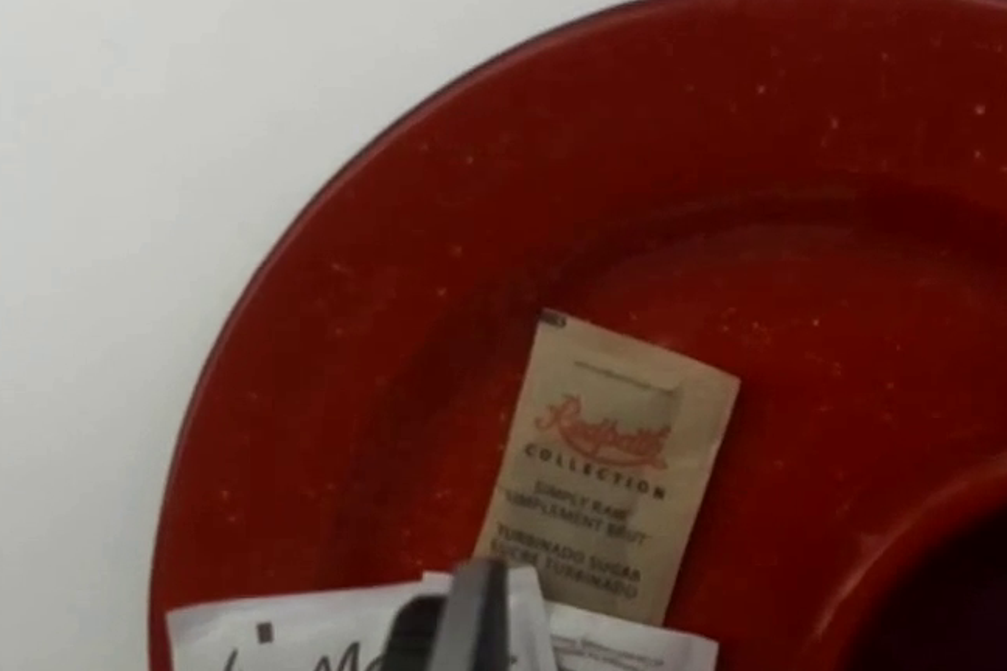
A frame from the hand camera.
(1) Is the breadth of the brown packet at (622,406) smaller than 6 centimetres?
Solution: Yep
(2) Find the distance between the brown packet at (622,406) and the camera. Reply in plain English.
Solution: About 23.3 centimetres from the camera.
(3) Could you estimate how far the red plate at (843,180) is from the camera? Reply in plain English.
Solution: Close to 21.4 centimetres.
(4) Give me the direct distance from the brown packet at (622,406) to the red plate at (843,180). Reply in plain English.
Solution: Around 6.1 centimetres, point to point.
